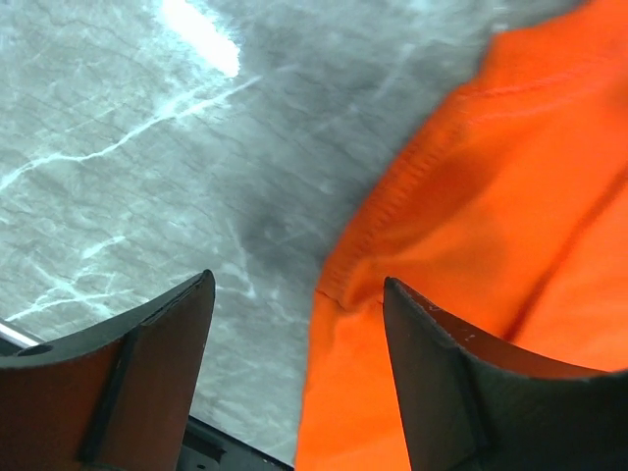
<question>How far does the camera sit from point x=26, y=181? [cm]</question>
<answer>About 16.4 cm.</answer>
<question>Does the camera see point x=377, y=427 at a greater distance than point x=182, y=276?</question>
<answer>Yes</answer>
<question>What's the z-distance of point x=410, y=325 from the camera? [cm]</question>
<answer>Maybe 10.8 cm.</answer>
<question>Next, the distance between point x=182, y=276 and point x=26, y=181. [cm]</question>
<answer>About 7.7 cm, straight-line.</answer>
<question>depth of point x=566, y=107
[cm]</question>
<answer>It's about 13.0 cm away.</answer>
<question>How far is point x=435, y=223 from me, looking through this camera? [cm]</question>
<answer>Its depth is about 15.8 cm.</answer>
